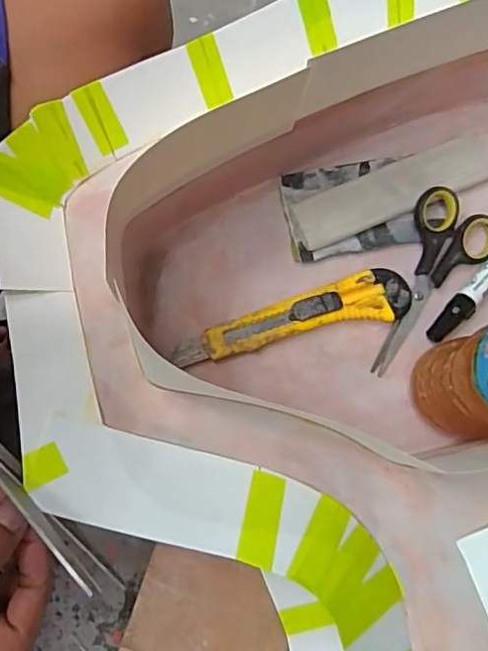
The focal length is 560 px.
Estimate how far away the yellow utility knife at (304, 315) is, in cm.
38.5
